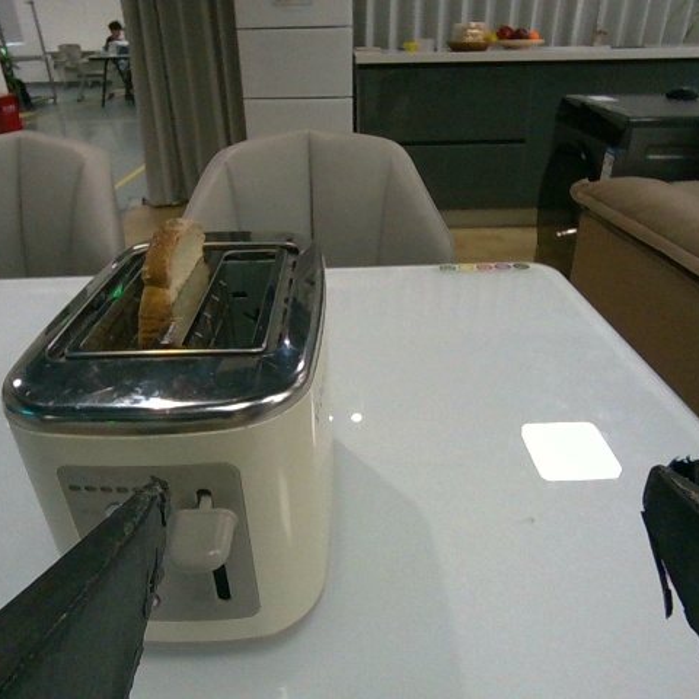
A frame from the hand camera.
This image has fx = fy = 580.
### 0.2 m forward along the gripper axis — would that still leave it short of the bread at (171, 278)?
Yes.

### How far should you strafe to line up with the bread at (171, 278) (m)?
0.104 left

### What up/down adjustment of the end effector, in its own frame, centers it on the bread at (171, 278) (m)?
0.059 down

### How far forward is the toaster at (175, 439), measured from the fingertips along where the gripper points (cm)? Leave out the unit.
12.0

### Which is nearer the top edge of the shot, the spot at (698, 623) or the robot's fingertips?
The robot's fingertips.

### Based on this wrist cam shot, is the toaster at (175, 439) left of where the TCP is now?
Yes.

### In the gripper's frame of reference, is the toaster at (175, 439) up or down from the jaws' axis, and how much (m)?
0.084 down

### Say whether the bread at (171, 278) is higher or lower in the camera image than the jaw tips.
Higher.

